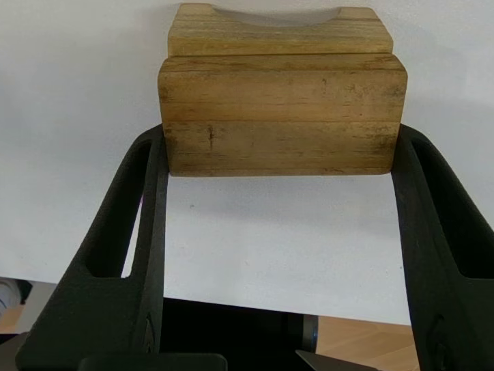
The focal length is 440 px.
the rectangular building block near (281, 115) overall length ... 6.7 centimetres
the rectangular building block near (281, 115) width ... 3.5 centimetres
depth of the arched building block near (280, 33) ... 12.7 centimetres
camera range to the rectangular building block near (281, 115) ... 12.4 centimetres
